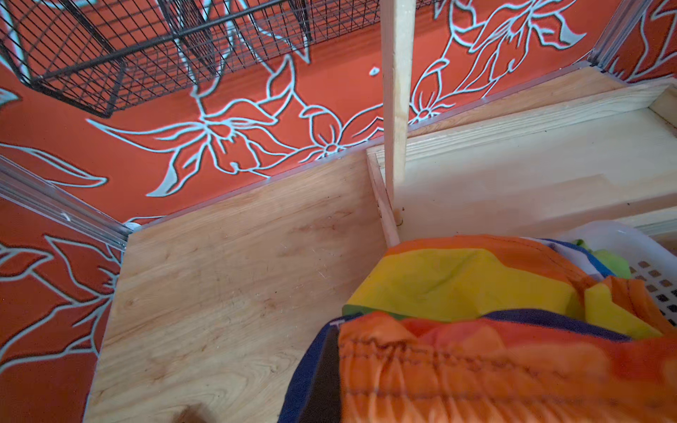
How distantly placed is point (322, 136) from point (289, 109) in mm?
94

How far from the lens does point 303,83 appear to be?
42.1 cm

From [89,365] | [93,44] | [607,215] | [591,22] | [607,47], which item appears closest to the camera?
[93,44]

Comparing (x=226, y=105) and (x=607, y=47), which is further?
(x=607, y=47)

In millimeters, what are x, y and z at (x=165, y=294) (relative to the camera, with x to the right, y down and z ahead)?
(-316, 150, 422)

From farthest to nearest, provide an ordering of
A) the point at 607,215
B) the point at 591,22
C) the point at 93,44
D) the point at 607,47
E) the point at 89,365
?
the point at 607,47, the point at 591,22, the point at 89,365, the point at 607,215, the point at 93,44

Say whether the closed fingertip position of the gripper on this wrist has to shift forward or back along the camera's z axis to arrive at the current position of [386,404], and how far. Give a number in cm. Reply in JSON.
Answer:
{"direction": "back", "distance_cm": 2.5}

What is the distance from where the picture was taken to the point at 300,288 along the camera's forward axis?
38.7 centimetres

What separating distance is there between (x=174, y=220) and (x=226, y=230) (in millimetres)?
137

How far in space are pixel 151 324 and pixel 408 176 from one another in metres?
0.513

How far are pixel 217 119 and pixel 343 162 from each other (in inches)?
9.80

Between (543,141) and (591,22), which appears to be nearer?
(543,141)

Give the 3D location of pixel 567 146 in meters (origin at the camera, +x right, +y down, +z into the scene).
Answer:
(0.413, -0.100, 0.435)

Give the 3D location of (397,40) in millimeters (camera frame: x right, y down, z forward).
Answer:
(43, -120, 185)

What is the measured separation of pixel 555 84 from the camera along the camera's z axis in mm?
543

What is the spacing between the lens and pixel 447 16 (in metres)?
0.410

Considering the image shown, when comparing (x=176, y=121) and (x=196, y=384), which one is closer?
(x=196, y=384)

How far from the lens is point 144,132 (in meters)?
0.396

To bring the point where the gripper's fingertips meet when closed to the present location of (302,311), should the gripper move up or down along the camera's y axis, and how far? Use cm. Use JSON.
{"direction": "down", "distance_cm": 10.5}

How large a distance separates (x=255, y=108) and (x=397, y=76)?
12.09 inches

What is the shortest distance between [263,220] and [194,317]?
0.613 feet

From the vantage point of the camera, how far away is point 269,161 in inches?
20.51

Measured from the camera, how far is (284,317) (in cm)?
36.9

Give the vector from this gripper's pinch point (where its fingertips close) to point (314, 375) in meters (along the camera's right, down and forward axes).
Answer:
(-0.008, -0.004, -0.026)

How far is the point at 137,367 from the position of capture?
0.366 meters

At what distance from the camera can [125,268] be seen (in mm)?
464

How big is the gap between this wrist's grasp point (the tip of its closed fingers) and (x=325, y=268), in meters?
0.308
